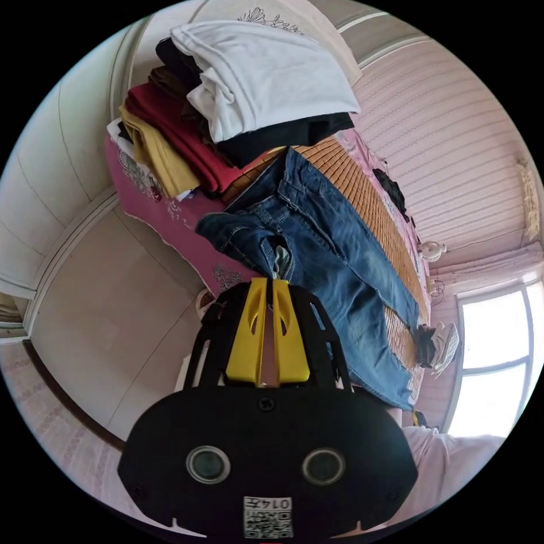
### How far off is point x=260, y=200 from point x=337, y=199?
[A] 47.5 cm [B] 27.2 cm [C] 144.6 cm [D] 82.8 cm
B

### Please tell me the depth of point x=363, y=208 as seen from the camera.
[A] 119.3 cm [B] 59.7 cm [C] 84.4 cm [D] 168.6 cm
B

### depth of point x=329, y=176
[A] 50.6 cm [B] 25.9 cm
A

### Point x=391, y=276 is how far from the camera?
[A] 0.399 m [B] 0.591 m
B

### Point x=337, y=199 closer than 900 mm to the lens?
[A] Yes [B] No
A

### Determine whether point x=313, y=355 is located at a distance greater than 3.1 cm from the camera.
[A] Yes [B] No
A

